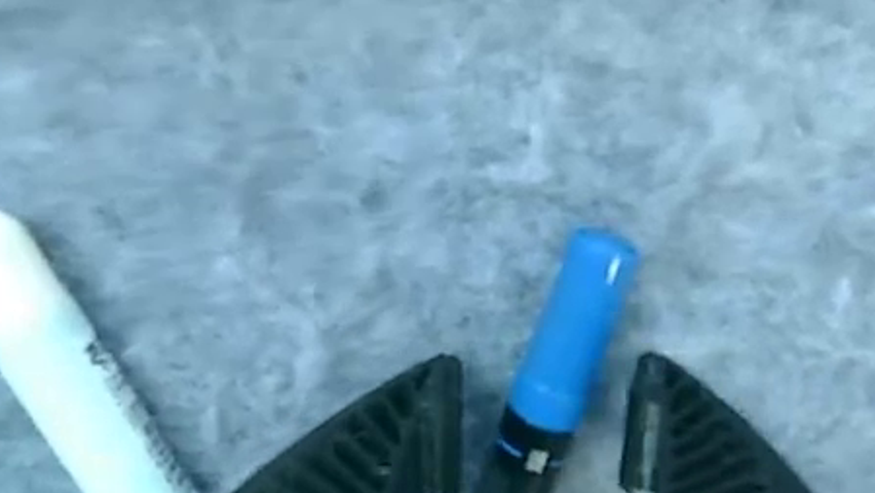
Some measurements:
The white pen at pixel <53, 375> has a depth from the camera of 0.116m.
The estimated depth of the blue cap at pixel <570, 316> from the camera is 0.112m.
The physical length of the blue cap at pixel <570, 316> comes to roughly 0.027m.
The white pen at pixel <53, 375> and the blue cap at pixel <570, 316> are 0.068m apart.
